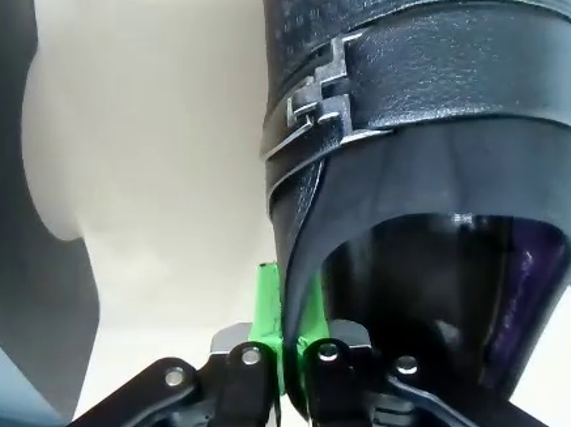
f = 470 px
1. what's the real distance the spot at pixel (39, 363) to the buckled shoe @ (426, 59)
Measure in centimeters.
15.0 cm
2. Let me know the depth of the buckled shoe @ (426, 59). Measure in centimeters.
8.6 cm
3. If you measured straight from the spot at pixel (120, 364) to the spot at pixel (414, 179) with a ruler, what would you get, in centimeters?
19.5 cm
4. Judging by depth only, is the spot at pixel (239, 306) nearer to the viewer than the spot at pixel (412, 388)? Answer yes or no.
no
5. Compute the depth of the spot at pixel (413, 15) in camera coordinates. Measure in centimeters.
8.7 cm
